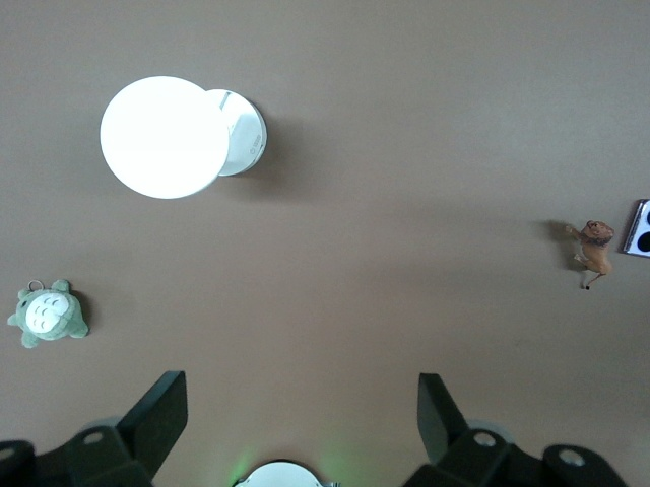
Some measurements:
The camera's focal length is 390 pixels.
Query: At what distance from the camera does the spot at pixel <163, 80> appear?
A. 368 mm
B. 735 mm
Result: A. 368 mm
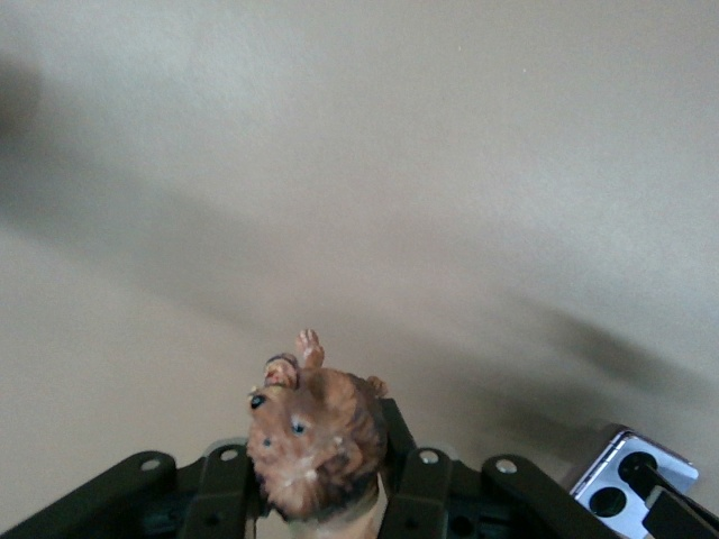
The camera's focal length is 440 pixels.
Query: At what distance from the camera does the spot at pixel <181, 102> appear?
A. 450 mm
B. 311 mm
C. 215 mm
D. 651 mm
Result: B. 311 mm
